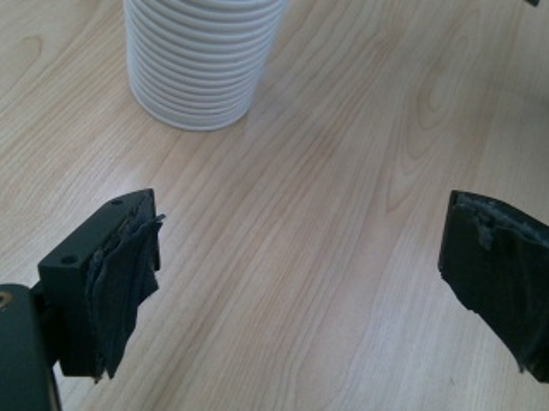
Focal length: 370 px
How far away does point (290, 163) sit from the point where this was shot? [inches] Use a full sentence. Looking through the camera, point (290, 163) is about 8.5 in away.
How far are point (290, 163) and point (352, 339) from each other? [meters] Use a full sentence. The distance separating point (290, 163) and point (352, 339) is roughly 0.100 m.
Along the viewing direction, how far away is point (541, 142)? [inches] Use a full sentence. The camera sees point (541, 142) at a depth of 11.4 in.
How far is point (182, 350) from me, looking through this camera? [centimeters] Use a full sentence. Relative to the camera, point (182, 350) sits at a depth of 15.9 cm.
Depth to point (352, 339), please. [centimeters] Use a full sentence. From the viewpoint of this photo, point (352, 339) is 18.3 cm away.
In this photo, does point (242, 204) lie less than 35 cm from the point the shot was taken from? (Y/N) Y
